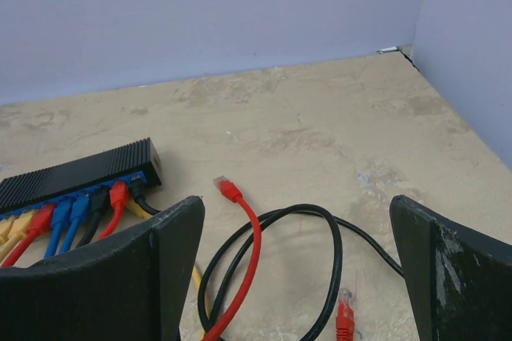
the yellow plug located at column 16, row 234 L-R distance from jaws: Left 21.5 cm.
the red plug located at column 345, row 318 horizontal offset from tool tip: Right 3.4 cm.
the yellow plug located at column 16, row 234 along-axis offset from the jaw tips: 4.7 cm.
